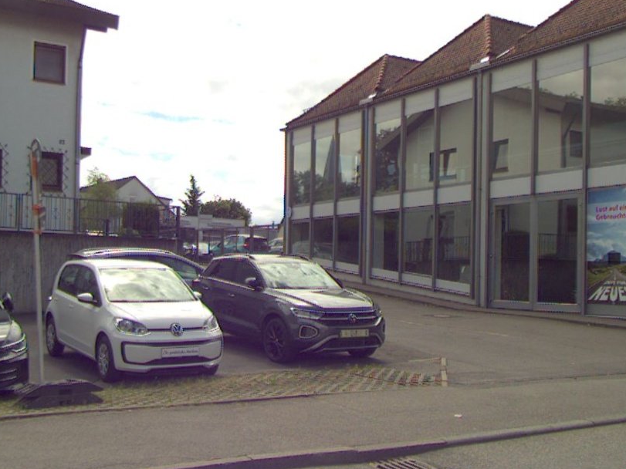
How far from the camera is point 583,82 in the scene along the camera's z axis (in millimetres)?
18924

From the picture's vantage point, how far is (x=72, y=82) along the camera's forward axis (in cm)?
2041

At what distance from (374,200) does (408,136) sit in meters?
14.3

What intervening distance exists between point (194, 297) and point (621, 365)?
19.6 feet

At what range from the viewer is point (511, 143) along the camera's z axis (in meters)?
33.5

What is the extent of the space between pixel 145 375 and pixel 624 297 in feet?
41.4

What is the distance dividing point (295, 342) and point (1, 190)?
10948mm

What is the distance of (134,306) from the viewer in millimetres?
9445

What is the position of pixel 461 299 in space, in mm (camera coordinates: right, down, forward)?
(3813, 1656, 20372)

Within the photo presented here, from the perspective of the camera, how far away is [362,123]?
1015 inches

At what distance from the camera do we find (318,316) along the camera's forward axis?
36.5 ft

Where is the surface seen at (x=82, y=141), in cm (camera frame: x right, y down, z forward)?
(-724, -279, 2320)

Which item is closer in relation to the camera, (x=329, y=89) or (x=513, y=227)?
(x=329, y=89)

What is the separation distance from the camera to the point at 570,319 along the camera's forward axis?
53.2 ft

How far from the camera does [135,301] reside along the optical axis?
952 centimetres

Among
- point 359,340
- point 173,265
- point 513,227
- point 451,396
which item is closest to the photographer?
point 451,396

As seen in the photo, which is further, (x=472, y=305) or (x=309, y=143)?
(x=309, y=143)

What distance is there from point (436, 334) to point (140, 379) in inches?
264

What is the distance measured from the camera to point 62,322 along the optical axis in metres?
10.6

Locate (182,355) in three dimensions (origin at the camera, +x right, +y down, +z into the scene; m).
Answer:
(-1.71, 1.52, 9.75)

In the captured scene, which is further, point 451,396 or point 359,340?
point 359,340

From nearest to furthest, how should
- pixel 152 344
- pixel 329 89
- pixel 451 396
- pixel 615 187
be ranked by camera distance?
pixel 451 396, pixel 152 344, pixel 615 187, pixel 329 89

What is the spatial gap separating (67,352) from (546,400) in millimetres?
6417
